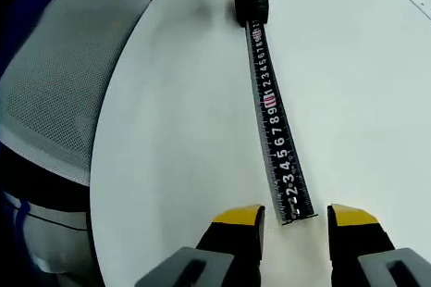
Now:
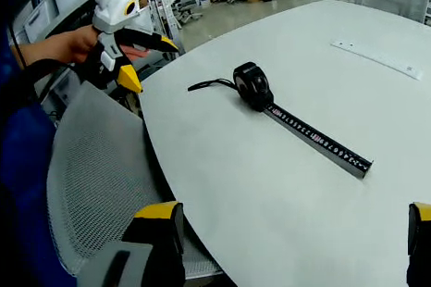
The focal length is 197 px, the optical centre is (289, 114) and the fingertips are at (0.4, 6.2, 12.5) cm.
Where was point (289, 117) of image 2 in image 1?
[264, 47]
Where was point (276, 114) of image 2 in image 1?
[253, 36]
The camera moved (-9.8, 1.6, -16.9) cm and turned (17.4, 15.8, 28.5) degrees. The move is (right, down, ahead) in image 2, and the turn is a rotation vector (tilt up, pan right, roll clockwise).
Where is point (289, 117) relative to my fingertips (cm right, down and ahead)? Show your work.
Match in image 1: (264, 47)
Lens distortion: small
With the camera's turn undone = (264, 47) rotated by (-17.4, -15.8, -28.5) degrees = (193, 139)
Shift in x = 193 − 289 = -96 px
Pixels from centre = 193 − 289 = -96 px
Depth = (focal length × move right − pixels from centre × move ahead) ÷ shift = (197 × (-9.8) − (-96) × (-16.9)) ÷ (-96) = (-1930.6 − 1622.4) ÷ (-96) = -3553 ÷ (-96) = 37.0 cm
Right of the camera = (x − centre x) × depth ÷ focal length = (289 − 289) × 37.0 ÷ 197 = 0.0 cm
Down from the camera = (y − centre y) × depth ÷ focal length = (117 − 114) × 37.0 ÷ 197 = 0.6 cm
From the fingertips = (right, down, depth) − fingertips = (0.0, 0.6, 37.0) − (0.4, 6.2, 12.5) = (-0.4, -5.6, 24.5) cm
If I closed now, would that point be between the fingertips? no
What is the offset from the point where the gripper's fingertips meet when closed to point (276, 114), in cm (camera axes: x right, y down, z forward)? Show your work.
Match in image 1: (253, 36)
Lens distortion: small
With the camera's turn undone = (253, 36) rotated by (-17.4, -15.8, -28.5) degrees = (177, 134)
Shift in x = 177 − 276 = -99 px
Pixels from centre = 177 − 289 = -112 px
Depth = (focal length × move right − pixels from centre × move ahead) ÷ shift = (197 × (-9.8) − (-112) × (-16.9)) ÷ (-99) = (-1930.6 − 1892.8) ÷ (-99) = -3823.4 ÷ (-99) = 38.6 cm
Right of the camera = (x − centre x) × depth ÷ focal length = (276 − 289) × 38.6 ÷ 197 = -2.5 cm
Down from the camera = (y − centre y) × depth ÷ focal length = (114 − 114) × 38.6 ÷ 197 = 0.0 cm
From the fingertips = (right, down, depth) − fingertips = (-2.5, 0.0, 38.6) − (0.4, 6.2, 12.5) = (-2.9, -6.2, 26.1) cm
If I closed now, would that point be between the fingertips? no
